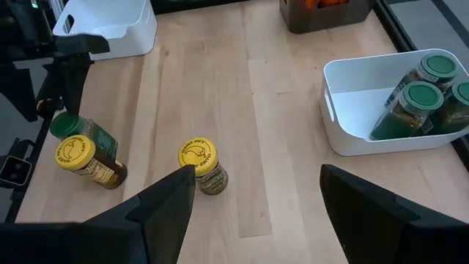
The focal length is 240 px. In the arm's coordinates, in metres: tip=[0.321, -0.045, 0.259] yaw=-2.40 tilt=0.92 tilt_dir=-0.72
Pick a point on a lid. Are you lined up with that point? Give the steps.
Lid: pixel (75, 149)
Spot straight below the gripper: (269, 244)
Error right in the image ≈ -0.248 m
Error up in the image ≈ 0.105 m
Image right, in the arm's axes = (cos(yaw), sin(yaw)) = (cos(-2.40), sin(-2.40)) = (-0.737, -0.675)
Image up, in the arm's axes = (-sin(yaw), cos(yaw)) = (0.675, -0.737)
Move = error right × image right + error up × image up = -0.248 × (-0.737, -0.675) + 0.105 × (0.675, -0.737) = (0.254, 0.090) m
Target = tip + move = (0.321, -0.045) + (0.254, 0.090) = (0.575, 0.045) m
Length of the move = √(0.254² + 0.090²) = 0.269 m
Lined up (within 0.02 m)? 0.269 ≥ 0.02, so no
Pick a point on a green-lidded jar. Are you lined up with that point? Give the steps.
Green-lidded jar: pixel (69, 125)
Spot straight below the gripper: (269, 244)
Error right in the image ≈ -0.274 m
Error up in the image ≈ 0.147 m
Image right, in the arm's axes = (cos(yaw), sin(yaw)) = (cos(-2.40), sin(-2.40)) = (-0.737, -0.675)
Image up, in the arm's axes = (-sin(yaw), cos(yaw)) = (0.675, -0.737)
Move = error right × image right + error up × image up = -0.274 × (-0.737, -0.675) + 0.147 × (0.675, -0.737) = (0.301, 0.077) m
Target = tip + move = (0.321, -0.045) + (0.301, 0.077) = (0.622, 0.032) m
Length of the move = √(0.301² + 0.077²) = 0.311 m
Lined up (within 0.02 m)? 0.311 ≥ 0.02, so no
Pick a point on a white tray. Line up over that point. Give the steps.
White tray: pixel (360, 81)
Spot straight below the gripper: (269, 244)
Error right in the image ≈ 0.179 m
Error up in the image ≈ 0.251 m
Image right, in the arm's axes = (cos(yaw), sin(yaw)) = (cos(-2.40), sin(-2.40)) = (-0.737, -0.675)
Image up, in the arm's axes = (-sin(yaw), cos(yaw)) = (0.675, -0.737)
Move = error right × image right + error up × image up = 0.179 × (-0.737, -0.675) + 0.251 × (0.675, -0.737) = (0.038, -0.306) m
Target = tip + move = (0.321, -0.045) + (0.038, -0.306) = (0.359, -0.351) m
Length of the move = √(0.038² + (-0.306)²) = 0.308 m
Already lined up (within 0.02 m)? 0.308 ≥ 0.02, so no
